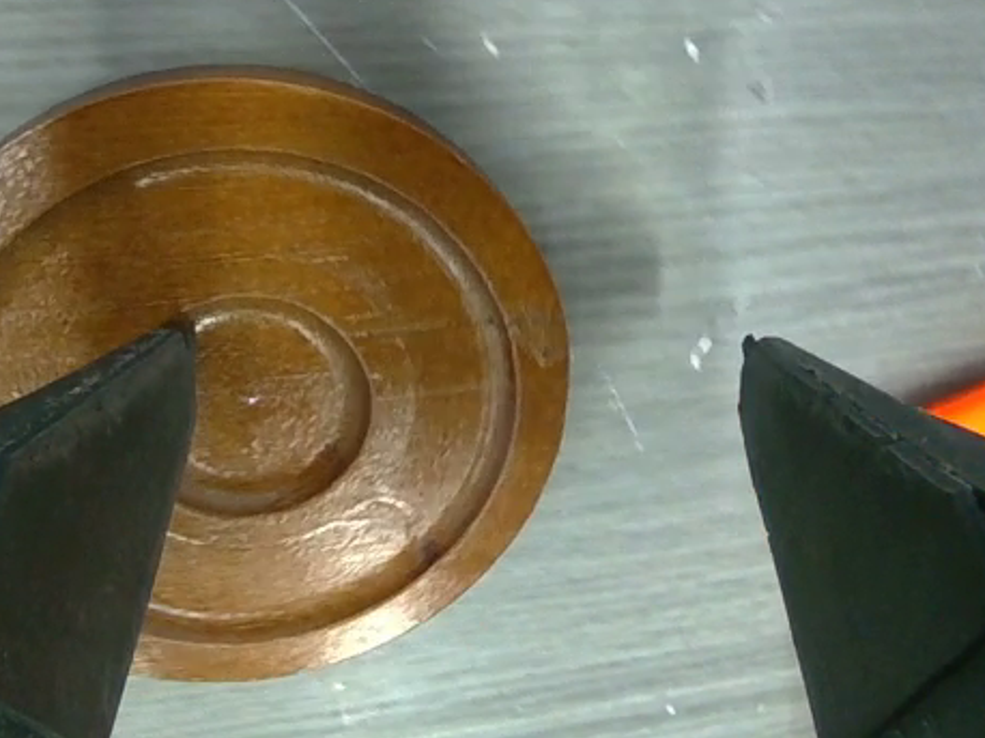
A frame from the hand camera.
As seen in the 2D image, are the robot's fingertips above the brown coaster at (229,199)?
no
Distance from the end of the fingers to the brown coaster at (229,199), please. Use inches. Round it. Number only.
2
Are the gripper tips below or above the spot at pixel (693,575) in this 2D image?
above
